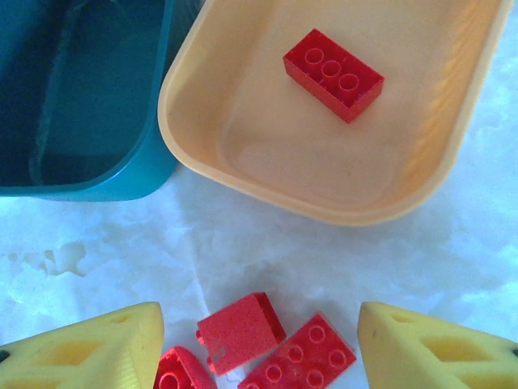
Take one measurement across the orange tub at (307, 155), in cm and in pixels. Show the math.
Physical span ≈ 16.2 cm
Edge pixels: (159, 113), (471, 113)
Apparent span = 471 - 159 = 312 px
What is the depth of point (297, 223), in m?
0.217
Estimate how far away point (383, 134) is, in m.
0.216
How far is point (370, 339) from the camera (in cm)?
8.5
